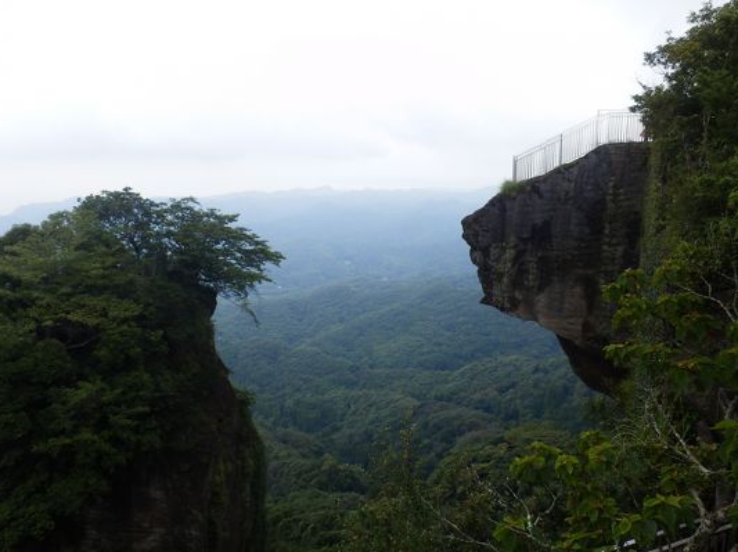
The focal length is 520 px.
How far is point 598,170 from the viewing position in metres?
14.2

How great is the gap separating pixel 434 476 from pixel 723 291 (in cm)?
3398

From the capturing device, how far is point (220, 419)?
17.6 m

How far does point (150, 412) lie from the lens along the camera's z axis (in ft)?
47.8

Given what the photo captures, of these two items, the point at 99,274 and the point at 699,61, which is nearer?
the point at 699,61

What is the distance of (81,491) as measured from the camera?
480 inches

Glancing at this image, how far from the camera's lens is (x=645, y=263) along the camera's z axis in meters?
11.7

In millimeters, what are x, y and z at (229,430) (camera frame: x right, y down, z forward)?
(-4859, 5389, 18093)

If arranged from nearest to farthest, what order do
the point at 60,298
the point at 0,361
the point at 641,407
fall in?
the point at 641,407 < the point at 0,361 < the point at 60,298

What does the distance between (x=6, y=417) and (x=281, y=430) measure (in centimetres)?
7096

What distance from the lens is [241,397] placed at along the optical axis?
20.8 metres

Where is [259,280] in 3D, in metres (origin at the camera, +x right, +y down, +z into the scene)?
(-4.29, 0.16, 20.34)

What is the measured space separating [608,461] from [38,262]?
57.7 feet

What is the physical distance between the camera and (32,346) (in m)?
13.5

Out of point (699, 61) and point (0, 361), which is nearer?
point (699, 61)

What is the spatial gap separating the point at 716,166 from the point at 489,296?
10.9m

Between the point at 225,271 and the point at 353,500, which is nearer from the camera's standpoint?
the point at 225,271

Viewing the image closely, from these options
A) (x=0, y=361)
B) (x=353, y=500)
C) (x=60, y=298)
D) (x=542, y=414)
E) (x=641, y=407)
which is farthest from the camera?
(x=542, y=414)

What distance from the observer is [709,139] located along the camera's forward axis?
31.7ft

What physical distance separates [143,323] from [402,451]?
391 inches

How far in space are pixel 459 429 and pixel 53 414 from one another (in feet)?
213

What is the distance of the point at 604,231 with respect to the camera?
14327 mm

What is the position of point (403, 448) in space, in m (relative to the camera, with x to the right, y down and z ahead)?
(0.71, 3.50, 10.51)
